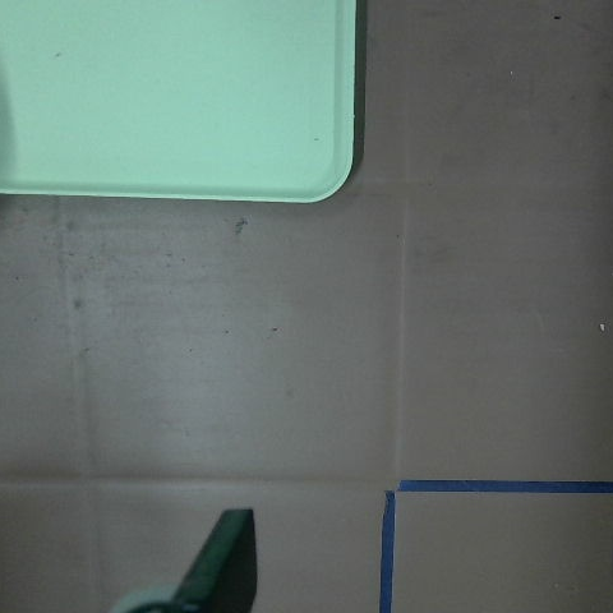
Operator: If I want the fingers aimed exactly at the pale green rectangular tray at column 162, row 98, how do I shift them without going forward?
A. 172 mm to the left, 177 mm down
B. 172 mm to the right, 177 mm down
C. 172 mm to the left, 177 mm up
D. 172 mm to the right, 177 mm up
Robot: C. 172 mm to the left, 177 mm up
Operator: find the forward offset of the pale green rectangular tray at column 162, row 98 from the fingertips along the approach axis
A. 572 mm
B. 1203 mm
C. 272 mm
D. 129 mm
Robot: C. 272 mm
